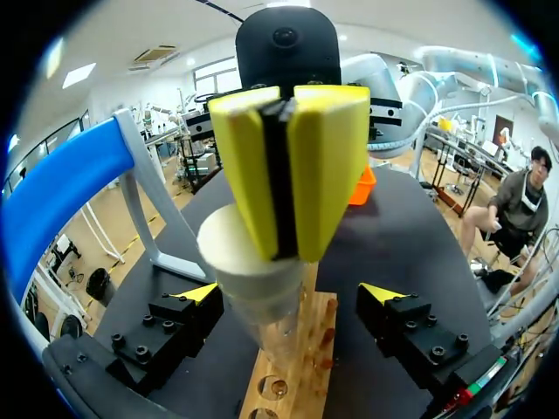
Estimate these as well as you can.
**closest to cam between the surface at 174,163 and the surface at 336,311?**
The surface at 336,311.

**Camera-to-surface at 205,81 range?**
Estimated at 418.7 centimeters.

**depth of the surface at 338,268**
Roughly 28.2 centimeters from the viewpoint.

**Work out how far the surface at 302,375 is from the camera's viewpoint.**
The camera is 14.5 centimeters from the surface at 302,375.

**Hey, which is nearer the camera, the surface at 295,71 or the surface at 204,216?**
Going with the surface at 295,71.

